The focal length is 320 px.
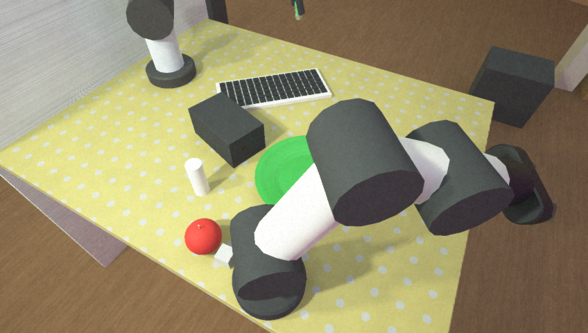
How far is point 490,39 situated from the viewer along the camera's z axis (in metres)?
2.32

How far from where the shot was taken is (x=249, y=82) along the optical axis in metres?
0.88

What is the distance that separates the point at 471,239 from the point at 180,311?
3.770 feet

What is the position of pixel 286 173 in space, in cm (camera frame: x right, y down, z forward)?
(-1.6, 1.5, 69.4)

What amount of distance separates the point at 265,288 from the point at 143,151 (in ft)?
1.60

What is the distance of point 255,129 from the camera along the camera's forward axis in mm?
679

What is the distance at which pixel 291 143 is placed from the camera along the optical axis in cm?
73.8

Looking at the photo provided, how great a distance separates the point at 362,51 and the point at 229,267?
1.99 metres

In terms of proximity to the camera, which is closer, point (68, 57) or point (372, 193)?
point (372, 193)

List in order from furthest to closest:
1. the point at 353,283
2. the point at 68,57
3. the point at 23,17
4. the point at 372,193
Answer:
the point at 68,57 > the point at 23,17 > the point at 353,283 > the point at 372,193

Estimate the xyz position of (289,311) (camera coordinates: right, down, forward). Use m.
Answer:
(-0.007, 0.230, 0.500)

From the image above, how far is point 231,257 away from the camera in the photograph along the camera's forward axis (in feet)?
1.79

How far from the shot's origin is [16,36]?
679 millimetres

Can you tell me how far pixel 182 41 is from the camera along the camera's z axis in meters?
1.05

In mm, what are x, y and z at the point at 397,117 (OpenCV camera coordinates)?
(271, -128, 823)

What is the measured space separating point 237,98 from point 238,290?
0.56m

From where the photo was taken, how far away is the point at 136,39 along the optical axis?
3.080 feet

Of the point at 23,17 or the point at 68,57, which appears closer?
the point at 23,17

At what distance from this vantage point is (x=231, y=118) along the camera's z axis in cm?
69.7

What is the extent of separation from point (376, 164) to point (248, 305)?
13.11 inches

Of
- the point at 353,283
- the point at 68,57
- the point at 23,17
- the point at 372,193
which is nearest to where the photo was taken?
the point at 372,193

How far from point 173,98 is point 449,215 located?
760 mm

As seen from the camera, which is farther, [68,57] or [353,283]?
[68,57]
